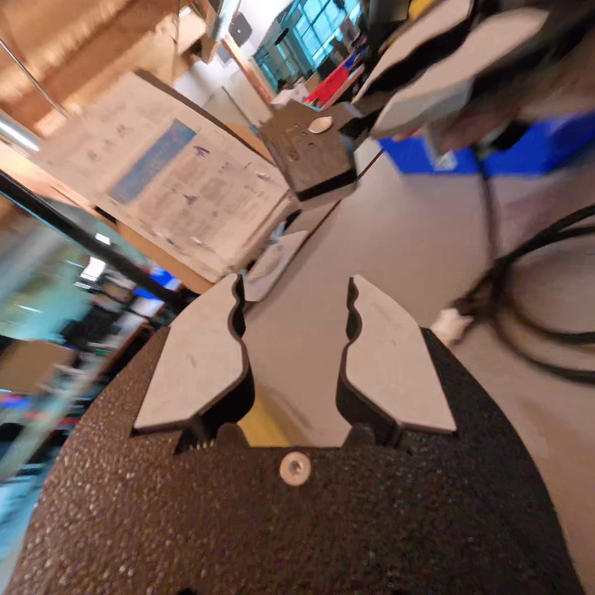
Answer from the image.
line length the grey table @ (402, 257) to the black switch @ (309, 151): 0.230 metres.
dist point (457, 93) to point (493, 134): 0.102 metres.
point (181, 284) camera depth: 1.589 metres.
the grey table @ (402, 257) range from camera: 0.337 metres.
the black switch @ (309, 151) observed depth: 0.155 metres.
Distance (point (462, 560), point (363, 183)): 0.648 metres.
